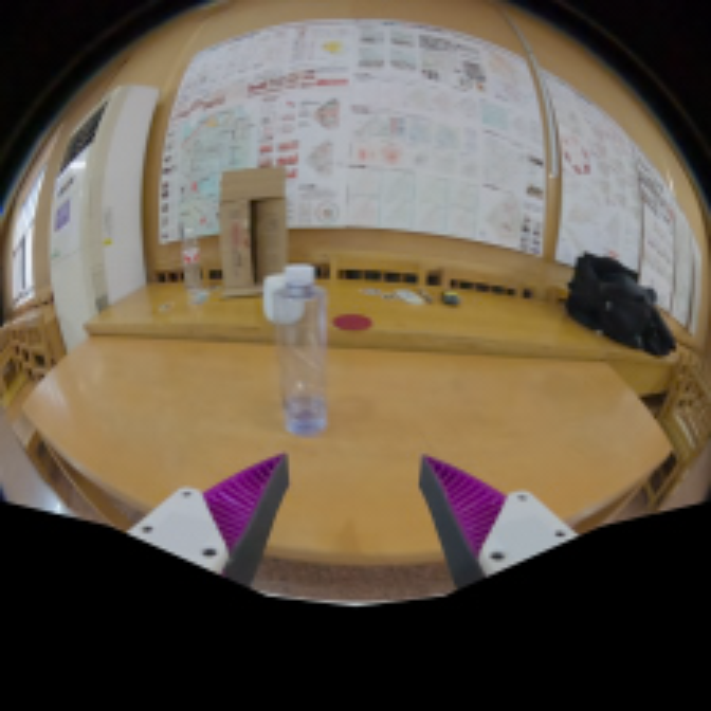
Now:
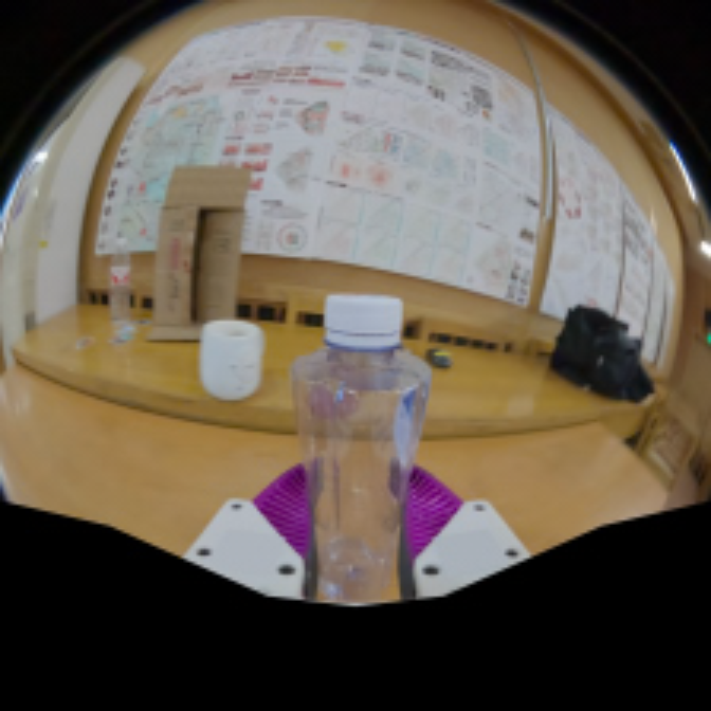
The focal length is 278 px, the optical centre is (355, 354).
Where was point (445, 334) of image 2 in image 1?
[466, 281]
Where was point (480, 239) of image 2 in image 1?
[488, 198]
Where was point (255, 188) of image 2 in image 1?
[292, 177]
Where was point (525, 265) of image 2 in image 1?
[535, 218]
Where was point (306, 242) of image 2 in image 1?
[339, 215]
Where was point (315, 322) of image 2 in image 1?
[355, 276]
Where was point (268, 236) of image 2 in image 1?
[308, 214]
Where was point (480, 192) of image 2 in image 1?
[483, 157]
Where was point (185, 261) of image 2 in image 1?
[245, 240]
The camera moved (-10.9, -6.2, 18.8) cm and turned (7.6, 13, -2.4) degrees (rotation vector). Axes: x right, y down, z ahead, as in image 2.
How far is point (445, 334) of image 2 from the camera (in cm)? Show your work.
In image 1: (466, 281)
Lens distortion: too large to triangulate
Estimated depth ≈ 93.1 cm
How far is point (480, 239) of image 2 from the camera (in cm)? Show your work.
In image 1: (488, 198)
Lens distortion: too large to triangulate
Estimated depth ≈ 82.5 cm
